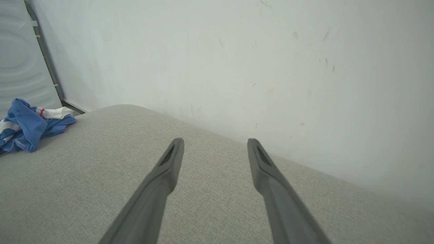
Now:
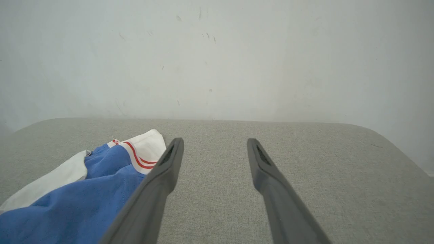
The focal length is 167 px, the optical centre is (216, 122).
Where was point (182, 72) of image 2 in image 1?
[274, 95]
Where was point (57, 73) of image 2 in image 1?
[148, 64]
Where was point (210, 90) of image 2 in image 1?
[301, 125]
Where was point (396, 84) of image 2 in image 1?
out of view
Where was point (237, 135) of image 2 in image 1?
[346, 215]
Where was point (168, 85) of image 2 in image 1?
[251, 105]
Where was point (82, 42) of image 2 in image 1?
[179, 41]
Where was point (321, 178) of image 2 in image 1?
out of view
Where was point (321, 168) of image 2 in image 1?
out of view
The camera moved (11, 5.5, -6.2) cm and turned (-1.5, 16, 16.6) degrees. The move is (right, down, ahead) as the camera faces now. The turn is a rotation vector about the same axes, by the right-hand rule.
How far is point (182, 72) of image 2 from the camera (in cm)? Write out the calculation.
In image 1: (274, 95)
Lens distortion: small
Corrected for the turn = (274, 95) rotated by (1.5, -16, -16.6) degrees = (216, 84)
Parallax in x = 216 - 182 = 34 px
Pixels from centre = 216 - 216 = 0 px
Depth = (focal length * move right - pixels from centre * move ahead) / parallax = (167 * 11 - 0 * (-6.2)) / 34 = (1837 - 0) / 34 = 1837 / 34 = 54.0 cm
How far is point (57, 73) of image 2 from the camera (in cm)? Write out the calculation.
In image 1: (148, 64)
Lens distortion: too large to triangulate
Depth: about 62.5 cm
